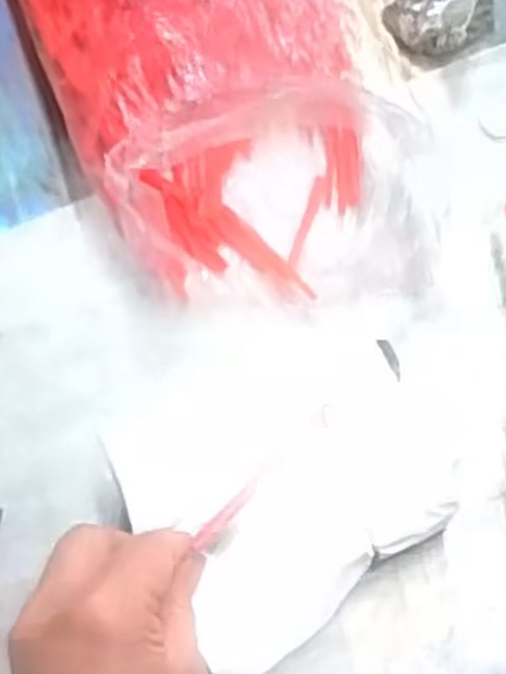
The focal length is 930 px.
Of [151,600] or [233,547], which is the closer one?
[151,600]

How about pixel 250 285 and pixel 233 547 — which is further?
pixel 250 285

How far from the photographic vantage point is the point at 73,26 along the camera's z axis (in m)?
0.481

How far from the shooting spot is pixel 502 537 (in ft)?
1.284

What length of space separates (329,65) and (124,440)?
7.78 inches

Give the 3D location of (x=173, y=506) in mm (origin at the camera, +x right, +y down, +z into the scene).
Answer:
(-32, 69, 373)

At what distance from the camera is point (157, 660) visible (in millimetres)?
288

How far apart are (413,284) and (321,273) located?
0.044m

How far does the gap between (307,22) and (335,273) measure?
0.382 feet

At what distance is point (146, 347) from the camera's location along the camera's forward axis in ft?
1.454

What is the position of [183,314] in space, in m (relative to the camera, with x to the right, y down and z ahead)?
(-0.033, -0.010, 0.449)

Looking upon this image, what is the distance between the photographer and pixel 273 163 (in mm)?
489

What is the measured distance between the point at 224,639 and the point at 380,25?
346 millimetres

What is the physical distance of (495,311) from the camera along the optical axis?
1.455 feet

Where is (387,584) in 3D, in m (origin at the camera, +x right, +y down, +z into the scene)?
(0.057, 0.105, 0.387)

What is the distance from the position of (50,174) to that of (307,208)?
0.443 ft

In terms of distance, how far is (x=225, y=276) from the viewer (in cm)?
44.9

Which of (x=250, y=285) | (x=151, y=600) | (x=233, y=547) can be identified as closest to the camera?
(x=151, y=600)

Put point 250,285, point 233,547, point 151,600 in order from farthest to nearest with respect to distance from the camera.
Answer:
point 250,285, point 233,547, point 151,600

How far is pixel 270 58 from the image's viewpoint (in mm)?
447

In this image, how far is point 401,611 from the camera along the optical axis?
379 millimetres

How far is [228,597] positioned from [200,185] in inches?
8.41
